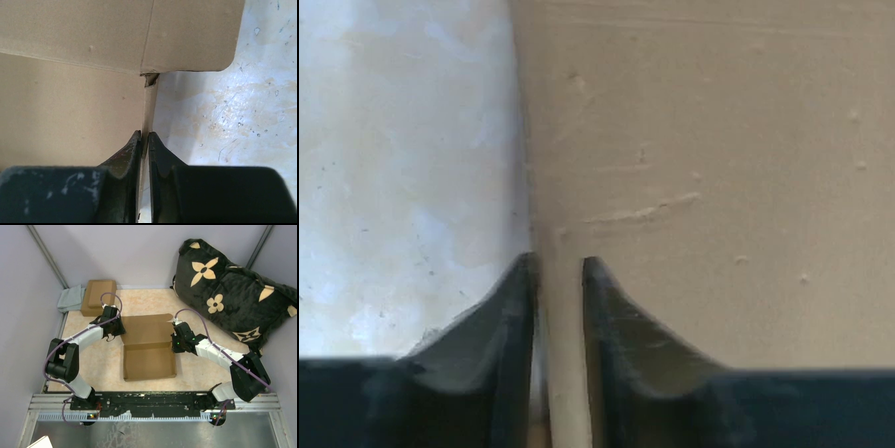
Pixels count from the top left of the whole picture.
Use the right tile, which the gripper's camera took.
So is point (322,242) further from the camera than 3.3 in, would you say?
Yes
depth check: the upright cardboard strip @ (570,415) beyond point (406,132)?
Yes
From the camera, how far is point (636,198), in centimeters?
20.9 cm
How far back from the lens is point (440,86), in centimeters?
16.9 cm
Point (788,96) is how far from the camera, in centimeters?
22.4 cm
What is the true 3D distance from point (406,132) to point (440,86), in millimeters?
19 mm
